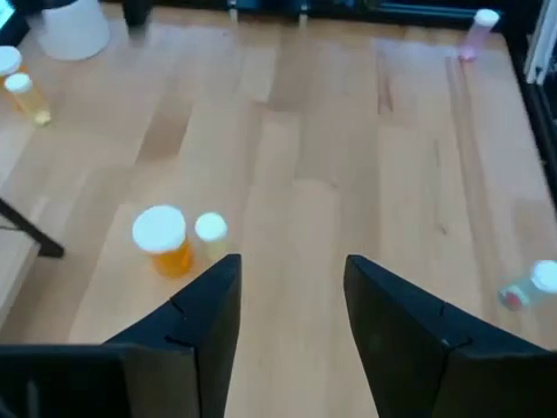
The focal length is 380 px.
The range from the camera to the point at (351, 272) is ten centimetres.
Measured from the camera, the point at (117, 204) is forty centimetres away.
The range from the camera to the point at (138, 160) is forty-three centimetres.
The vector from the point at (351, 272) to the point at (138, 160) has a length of thirty-nine centimetres.
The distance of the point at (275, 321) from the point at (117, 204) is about twenty-one centimetres.
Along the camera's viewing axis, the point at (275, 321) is thirty-five centimetres out.
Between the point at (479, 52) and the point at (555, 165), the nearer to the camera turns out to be the point at (555, 165).
